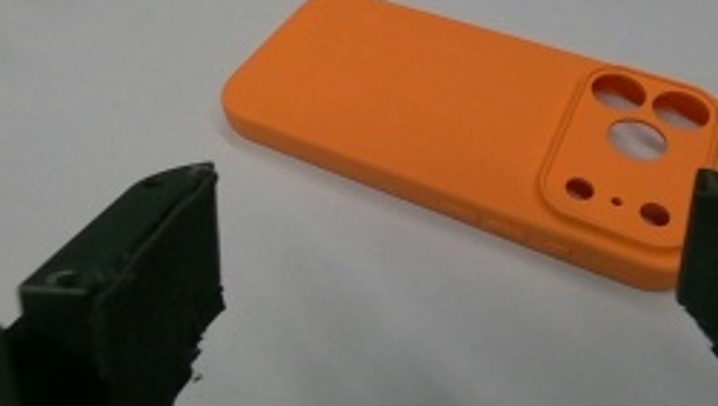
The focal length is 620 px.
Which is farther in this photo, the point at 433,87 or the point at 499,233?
the point at 433,87

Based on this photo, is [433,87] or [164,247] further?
[433,87]

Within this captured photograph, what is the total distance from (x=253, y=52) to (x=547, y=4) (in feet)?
0.39

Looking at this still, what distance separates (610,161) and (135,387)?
0.469 ft

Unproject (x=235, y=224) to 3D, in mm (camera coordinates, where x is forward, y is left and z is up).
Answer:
(185, 36, -6)

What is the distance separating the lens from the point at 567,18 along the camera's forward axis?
0.24 meters

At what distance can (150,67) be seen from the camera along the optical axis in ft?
0.76

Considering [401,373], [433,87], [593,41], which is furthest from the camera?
[593,41]

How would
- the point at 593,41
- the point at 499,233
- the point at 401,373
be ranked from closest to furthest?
1. the point at 401,373
2. the point at 499,233
3. the point at 593,41

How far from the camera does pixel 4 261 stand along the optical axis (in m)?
0.18

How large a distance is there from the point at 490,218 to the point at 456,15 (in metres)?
0.10

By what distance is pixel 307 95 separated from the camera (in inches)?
7.87

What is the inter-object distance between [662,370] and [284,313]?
95 mm

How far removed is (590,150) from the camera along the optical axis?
6.94 inches

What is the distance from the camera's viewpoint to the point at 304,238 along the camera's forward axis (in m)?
0.18

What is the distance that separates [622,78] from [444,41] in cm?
6.0

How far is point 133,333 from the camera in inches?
2.83

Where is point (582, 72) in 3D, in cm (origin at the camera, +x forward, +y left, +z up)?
(19.7, -7.3, 4.3)

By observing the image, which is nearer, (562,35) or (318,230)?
(318,230)

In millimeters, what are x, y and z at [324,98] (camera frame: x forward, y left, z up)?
(199, 11, 34)

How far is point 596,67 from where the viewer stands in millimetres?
196

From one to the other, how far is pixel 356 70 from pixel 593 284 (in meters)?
0.10

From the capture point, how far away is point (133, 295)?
71mm
